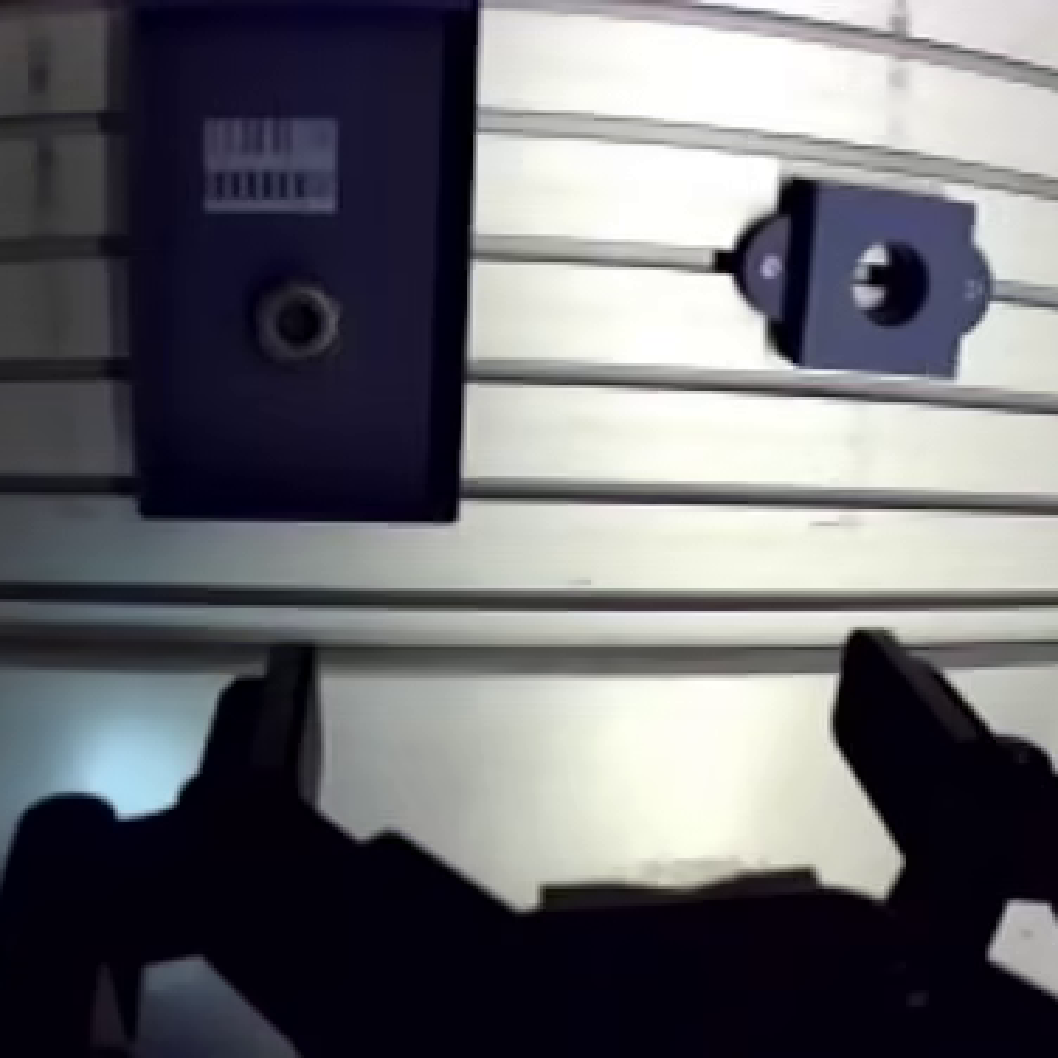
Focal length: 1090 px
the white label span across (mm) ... 49
